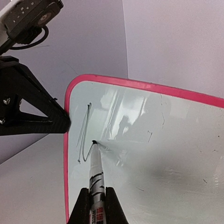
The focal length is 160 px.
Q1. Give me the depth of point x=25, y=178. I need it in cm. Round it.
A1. 35 centimeters

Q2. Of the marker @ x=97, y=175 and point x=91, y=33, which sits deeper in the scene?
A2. point x=91, y=33

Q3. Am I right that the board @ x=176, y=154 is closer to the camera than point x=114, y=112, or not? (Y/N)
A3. Y

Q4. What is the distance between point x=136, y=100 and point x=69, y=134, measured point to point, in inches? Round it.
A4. 3 inches

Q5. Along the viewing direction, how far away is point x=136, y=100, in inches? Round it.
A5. 5 inches

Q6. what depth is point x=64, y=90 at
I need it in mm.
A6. 496 millimeters

